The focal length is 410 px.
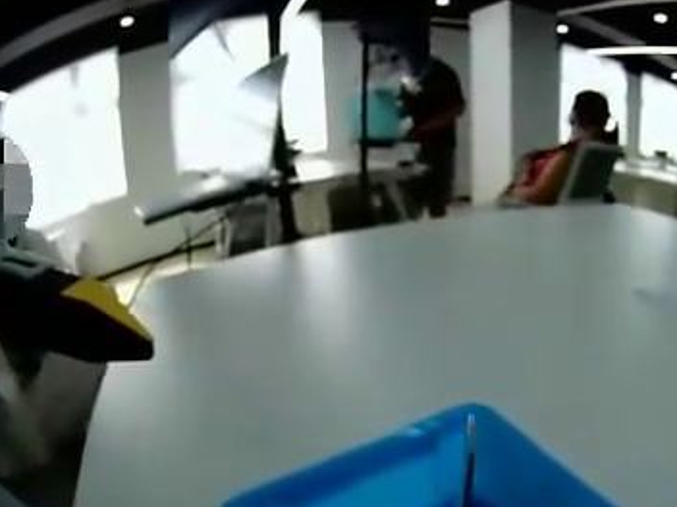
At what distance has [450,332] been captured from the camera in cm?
33.5

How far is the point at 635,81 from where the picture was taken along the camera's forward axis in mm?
4213

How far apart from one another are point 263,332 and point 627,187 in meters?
3.09

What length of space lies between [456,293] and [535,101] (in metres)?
3.72

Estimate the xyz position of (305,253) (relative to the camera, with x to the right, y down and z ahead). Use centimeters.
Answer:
(-5.1, -0.1, 63.9)

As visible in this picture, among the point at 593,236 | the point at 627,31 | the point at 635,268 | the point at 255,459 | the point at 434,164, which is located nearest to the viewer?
the point at 255,459

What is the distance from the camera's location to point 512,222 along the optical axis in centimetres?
72.5

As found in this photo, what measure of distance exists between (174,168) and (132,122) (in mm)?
721

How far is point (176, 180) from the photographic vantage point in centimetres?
390.3

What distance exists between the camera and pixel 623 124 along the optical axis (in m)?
4.38

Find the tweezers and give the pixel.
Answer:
(469, 475)

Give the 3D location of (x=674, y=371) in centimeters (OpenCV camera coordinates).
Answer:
(25.3, 8.0, 22.5)

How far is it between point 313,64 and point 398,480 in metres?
4.33

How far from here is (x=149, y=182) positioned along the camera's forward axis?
12.599ft

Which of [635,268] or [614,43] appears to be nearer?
[635,268]

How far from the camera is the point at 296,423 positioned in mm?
246

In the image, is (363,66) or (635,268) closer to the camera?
(635,268)

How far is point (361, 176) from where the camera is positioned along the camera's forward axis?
1924 mm
